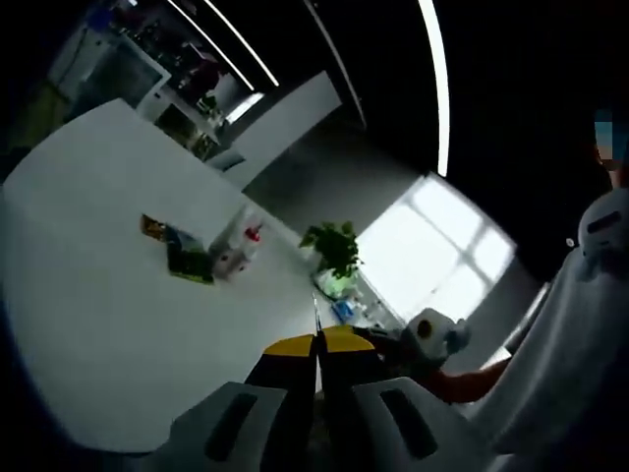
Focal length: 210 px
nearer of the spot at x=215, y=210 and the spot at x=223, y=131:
the spot at x=215, y=210
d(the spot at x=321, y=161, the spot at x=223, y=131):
1.8 m
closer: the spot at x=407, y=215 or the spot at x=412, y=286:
the spot at x=412, y=286
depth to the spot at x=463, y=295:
2.0 m
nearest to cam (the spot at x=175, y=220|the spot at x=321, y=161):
the spot at x=175, y=220
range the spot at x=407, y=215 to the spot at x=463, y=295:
1.3 m
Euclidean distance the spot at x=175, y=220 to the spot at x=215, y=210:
0.3 m
